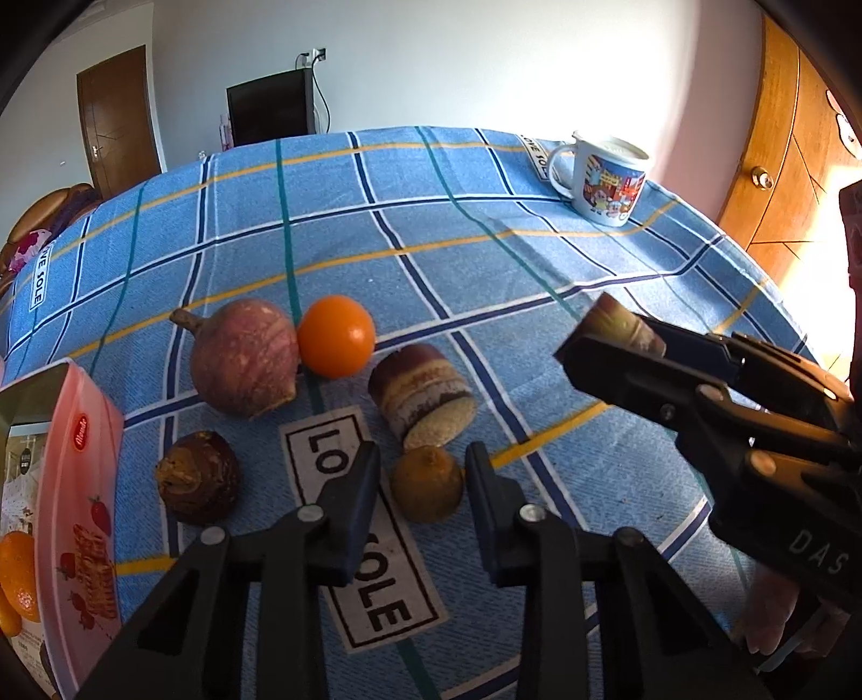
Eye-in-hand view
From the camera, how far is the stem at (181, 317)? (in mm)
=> Approximately 112 mm.
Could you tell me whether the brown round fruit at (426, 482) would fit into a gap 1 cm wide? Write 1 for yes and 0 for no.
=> 0
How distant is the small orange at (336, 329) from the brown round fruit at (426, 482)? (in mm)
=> Approximately 73 mm.
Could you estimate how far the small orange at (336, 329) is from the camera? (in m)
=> Approximately 0.13 m.
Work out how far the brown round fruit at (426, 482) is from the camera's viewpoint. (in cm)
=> Approximately 10 cm.
